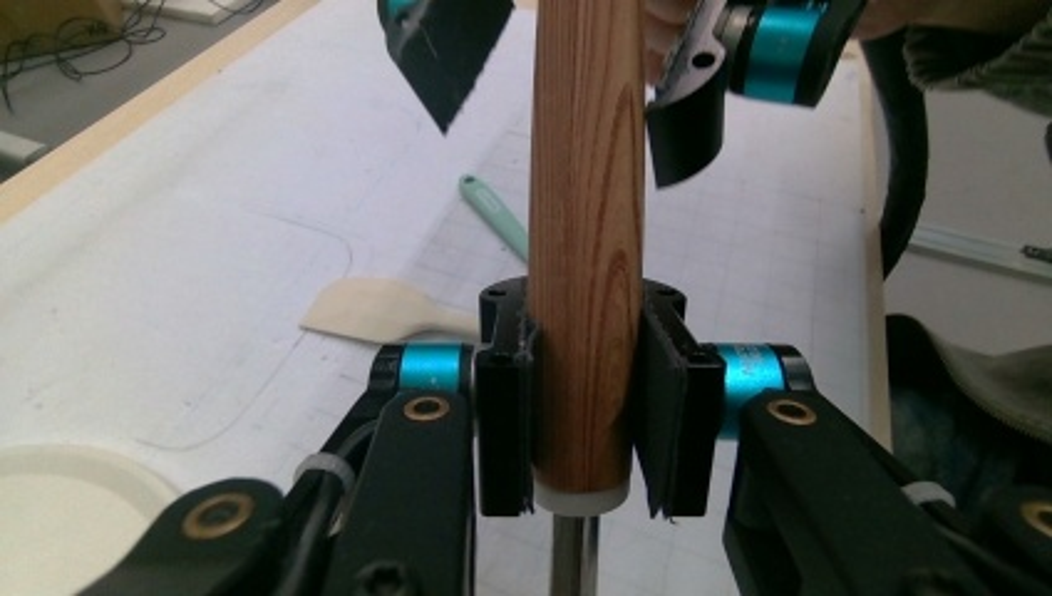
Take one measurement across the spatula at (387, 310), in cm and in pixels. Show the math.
Actual size ≈ 7.4 cm
Opposite edges: (311, 310), (450, 310)
Apparent size = 450 - 311 = 139 px
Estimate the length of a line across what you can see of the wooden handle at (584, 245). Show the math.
Actual size ≈ 1.8 cm
Opposite edges: (531, 245), (641, 247)
Apparent size = √((641 - 531)² + (247 - 245)²) = 110 px
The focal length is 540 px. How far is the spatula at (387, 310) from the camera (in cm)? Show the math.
Depth = focal length × actual size / apparent size = 540 × 7.4 / 139 = 28.7 cm
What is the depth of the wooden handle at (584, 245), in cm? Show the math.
Depth = focal length × actual size / apparent size = 540 × 1.8 / 110 = 8.8 cm
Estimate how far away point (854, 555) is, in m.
0.049
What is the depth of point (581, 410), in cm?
8.9
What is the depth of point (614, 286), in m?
0.087
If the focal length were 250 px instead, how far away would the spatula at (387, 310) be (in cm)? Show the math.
Depth = focal length × actual size / apparent size = 250 × 7.4 / 139 = 13.3 cm
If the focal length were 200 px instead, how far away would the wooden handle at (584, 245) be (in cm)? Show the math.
Depth = focal length × actual size / apparent size = 200 × 1.8 / 110 = 3.3 cm
